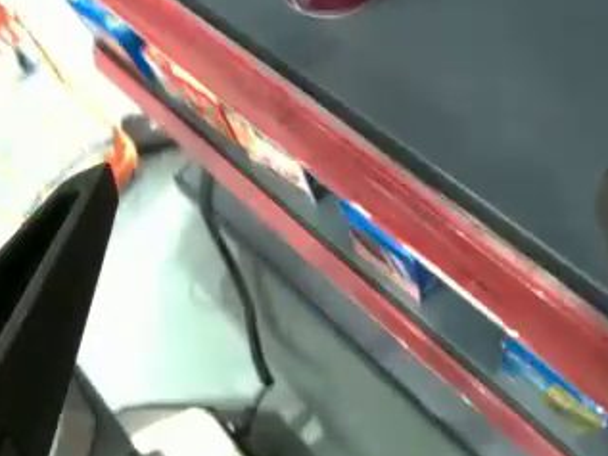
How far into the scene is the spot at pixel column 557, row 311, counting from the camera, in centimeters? 26.5 cm
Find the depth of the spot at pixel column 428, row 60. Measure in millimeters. 310 mm
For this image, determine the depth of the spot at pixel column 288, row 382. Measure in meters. 1.328 m
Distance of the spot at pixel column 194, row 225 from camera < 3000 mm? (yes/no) yes
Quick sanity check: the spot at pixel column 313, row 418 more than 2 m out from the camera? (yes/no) no
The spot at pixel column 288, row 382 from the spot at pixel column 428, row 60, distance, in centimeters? 110.1 cm
